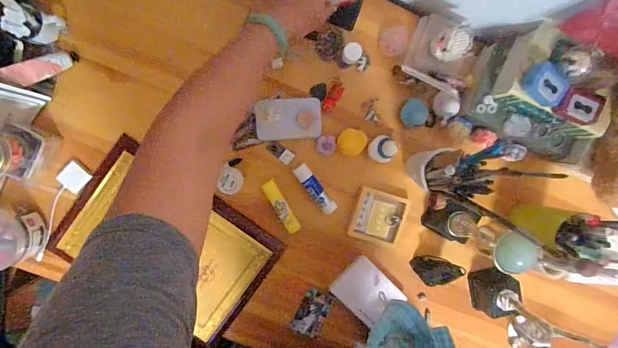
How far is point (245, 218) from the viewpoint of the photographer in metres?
0.614

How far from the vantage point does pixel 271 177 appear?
611 mm

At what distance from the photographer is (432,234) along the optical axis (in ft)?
2.099

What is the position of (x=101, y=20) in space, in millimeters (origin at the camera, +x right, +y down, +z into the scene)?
(-332, -245, 573)

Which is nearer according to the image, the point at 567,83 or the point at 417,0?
the point at 567,83

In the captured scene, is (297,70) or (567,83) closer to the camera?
(567,83)

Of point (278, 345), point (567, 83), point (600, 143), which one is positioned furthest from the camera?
point (278, 345)

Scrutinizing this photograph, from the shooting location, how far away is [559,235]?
51.2cm

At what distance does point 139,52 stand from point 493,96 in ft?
1.898

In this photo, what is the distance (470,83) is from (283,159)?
33.4cm

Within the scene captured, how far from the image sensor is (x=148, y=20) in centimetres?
58.6

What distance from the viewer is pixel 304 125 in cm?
58.7

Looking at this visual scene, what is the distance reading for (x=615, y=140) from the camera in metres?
0.522

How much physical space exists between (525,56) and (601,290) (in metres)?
0.501

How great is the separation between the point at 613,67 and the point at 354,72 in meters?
0.359

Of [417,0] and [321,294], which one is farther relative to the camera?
[321,294]

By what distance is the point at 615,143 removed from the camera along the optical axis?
521mm

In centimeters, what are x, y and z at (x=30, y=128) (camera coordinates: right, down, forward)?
(-44.0, -7.2, 56.5)

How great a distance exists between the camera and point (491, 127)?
22.65 inches

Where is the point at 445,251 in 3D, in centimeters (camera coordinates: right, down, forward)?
(24.9, 14.0, 65.0)

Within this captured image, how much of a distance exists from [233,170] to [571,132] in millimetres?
525

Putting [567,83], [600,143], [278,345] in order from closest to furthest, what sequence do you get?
[567,83] → [600,143] → [278,345]

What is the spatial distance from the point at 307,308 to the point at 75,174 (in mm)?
452
